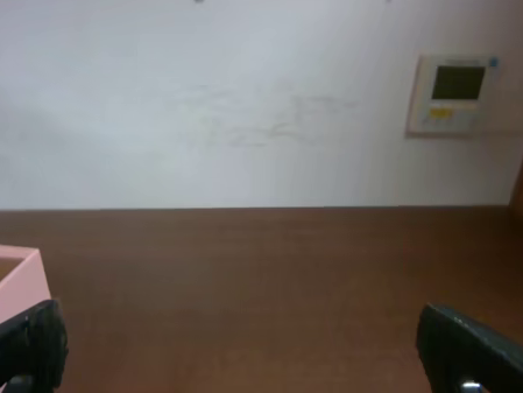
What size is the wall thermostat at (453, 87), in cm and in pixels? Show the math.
Physical span ~ 12.7 cm
Edges: (453, 56), (453, 134)
Span in the image = 134 - 56 = 78 px
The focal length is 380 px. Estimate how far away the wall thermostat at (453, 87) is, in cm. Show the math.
Depth = focal length * physical span / span in the image = 380 * 12.7 / 78 = 61.9 cm
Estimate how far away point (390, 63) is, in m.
0.58
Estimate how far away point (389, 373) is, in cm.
35.4
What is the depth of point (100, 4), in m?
0.52
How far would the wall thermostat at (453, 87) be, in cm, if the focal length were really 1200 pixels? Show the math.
Depth = focal length * physical span / span in the image = 1200 * 12.7 / 78 = 195.4 cm
